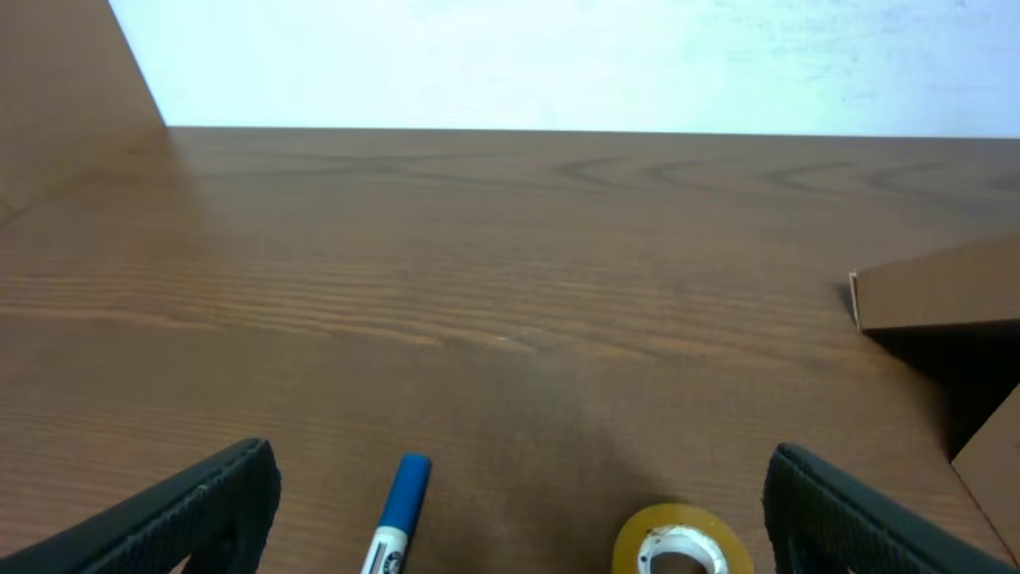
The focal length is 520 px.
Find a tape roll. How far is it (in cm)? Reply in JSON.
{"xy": [678, 528], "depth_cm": 21.8}
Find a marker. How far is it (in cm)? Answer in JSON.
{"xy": [399, 520], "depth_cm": 23.1}
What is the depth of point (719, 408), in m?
0.287
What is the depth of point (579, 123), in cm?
57.3
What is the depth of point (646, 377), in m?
0.306
